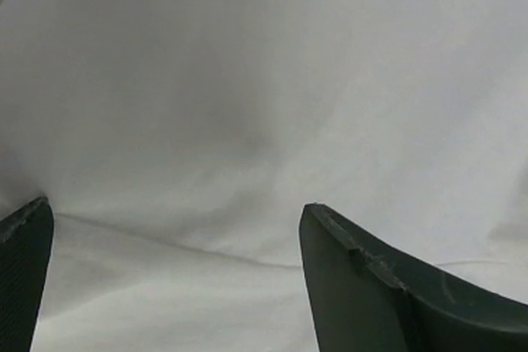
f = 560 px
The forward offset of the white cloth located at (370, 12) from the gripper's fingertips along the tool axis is 4.8 cm.
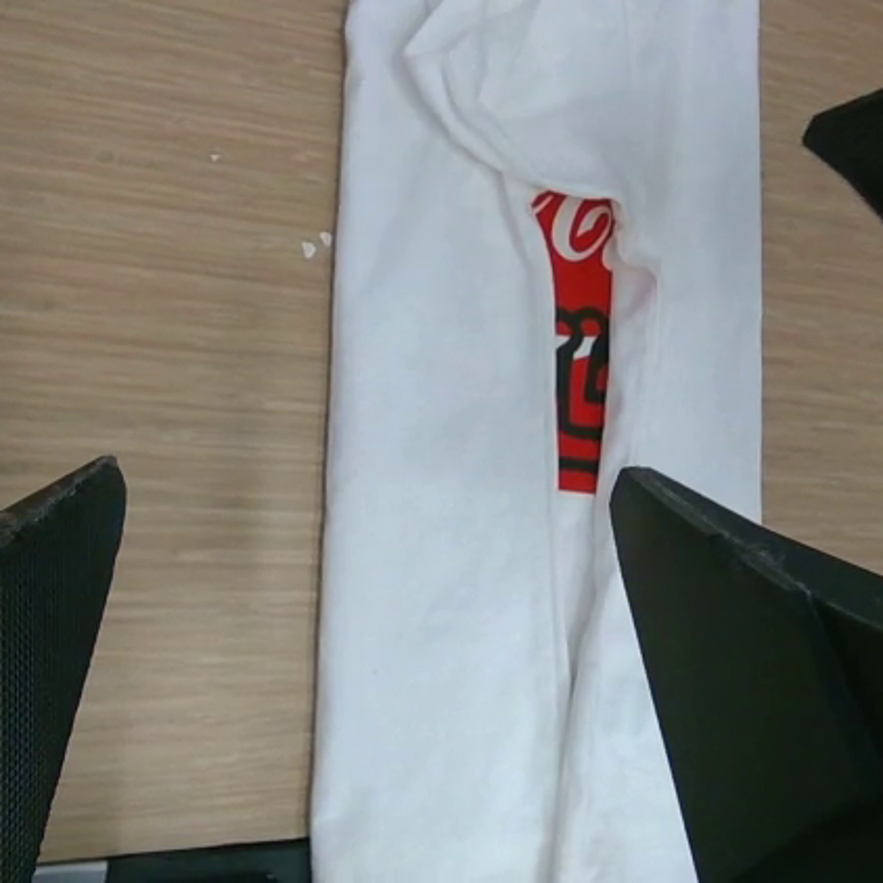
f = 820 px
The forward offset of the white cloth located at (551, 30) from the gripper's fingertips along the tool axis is 34.8 cm.
